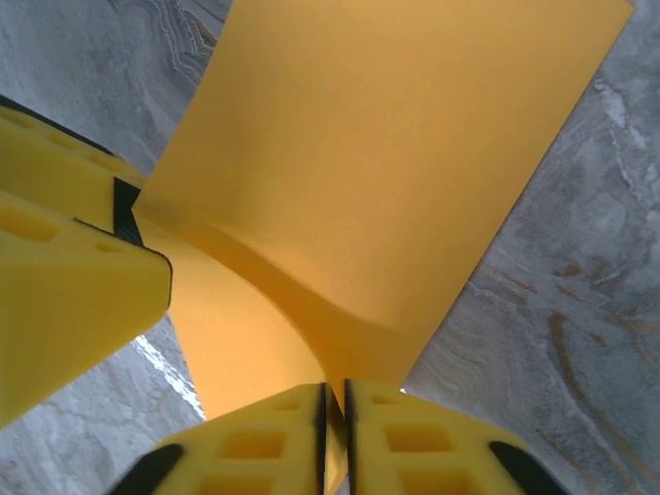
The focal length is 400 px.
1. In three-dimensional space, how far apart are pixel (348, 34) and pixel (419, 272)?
about 0.067 m
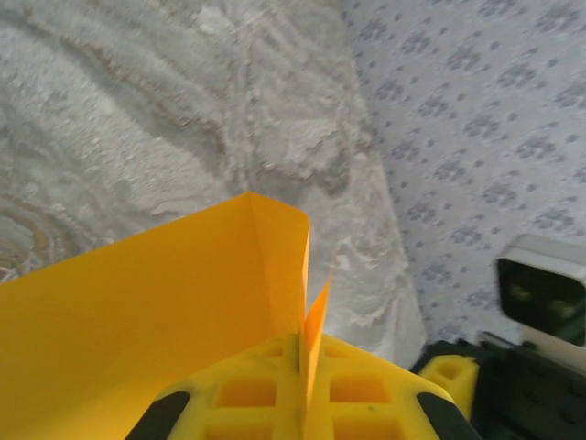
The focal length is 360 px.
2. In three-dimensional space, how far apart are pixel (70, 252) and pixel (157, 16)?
about 0.198 m
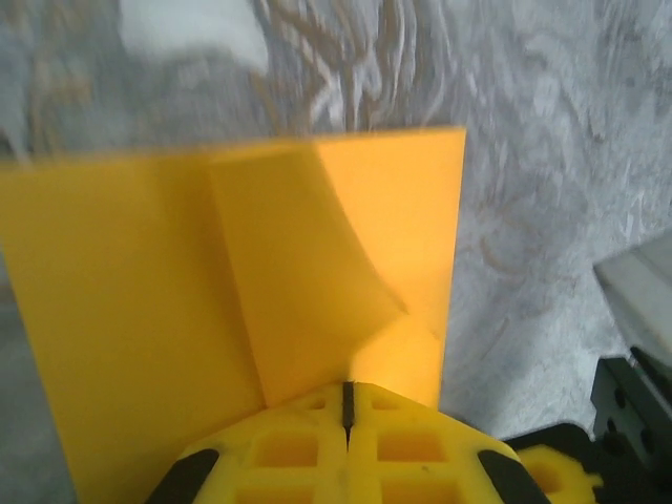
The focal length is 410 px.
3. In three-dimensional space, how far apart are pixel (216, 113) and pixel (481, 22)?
about 0.082 m
